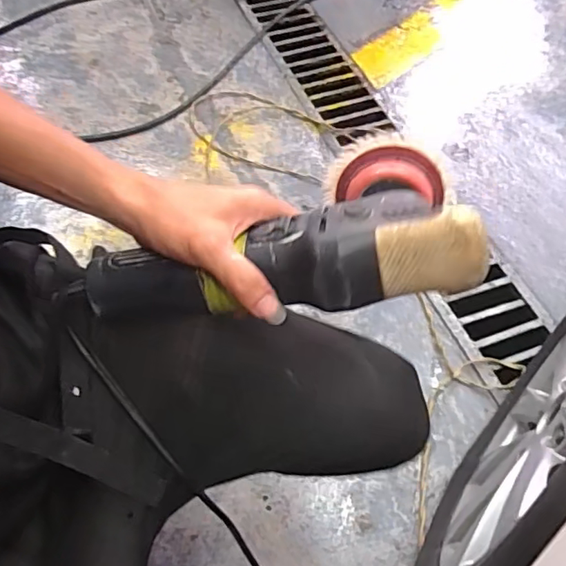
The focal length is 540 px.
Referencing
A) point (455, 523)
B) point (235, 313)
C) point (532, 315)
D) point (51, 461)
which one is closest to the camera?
point (235, 313)

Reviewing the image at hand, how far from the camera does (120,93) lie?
49.69 inches

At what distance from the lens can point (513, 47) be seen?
155.3 centimetres

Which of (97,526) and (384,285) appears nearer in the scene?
(384,285)

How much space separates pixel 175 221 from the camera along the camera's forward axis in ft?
1.225

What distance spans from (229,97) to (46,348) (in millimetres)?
938

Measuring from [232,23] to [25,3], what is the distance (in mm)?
563

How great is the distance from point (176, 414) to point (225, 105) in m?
0.953

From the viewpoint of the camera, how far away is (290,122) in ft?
4.169

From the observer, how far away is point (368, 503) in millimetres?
784

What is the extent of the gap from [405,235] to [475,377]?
638mm

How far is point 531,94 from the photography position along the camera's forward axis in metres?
1.390

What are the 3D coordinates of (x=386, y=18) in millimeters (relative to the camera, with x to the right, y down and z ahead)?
(304, -774, 1575)

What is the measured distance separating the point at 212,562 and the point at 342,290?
1.710ft

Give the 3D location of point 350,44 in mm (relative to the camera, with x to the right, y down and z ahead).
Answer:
(183, -648, 1464)

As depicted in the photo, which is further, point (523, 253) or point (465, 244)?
point (523, 253)

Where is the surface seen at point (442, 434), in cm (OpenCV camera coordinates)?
(25.5, 24.2, 86.0)

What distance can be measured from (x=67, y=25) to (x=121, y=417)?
4.175 feet

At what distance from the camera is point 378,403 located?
0.480 m

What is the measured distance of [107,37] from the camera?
4.505 ft

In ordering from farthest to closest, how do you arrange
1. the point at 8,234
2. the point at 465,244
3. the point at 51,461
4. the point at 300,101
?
the point at 300,101 → the point at 8,234 → the point at 51,461 → the point at 465,244

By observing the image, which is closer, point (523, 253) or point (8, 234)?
point (8, 234)

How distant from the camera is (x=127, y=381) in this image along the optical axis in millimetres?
495
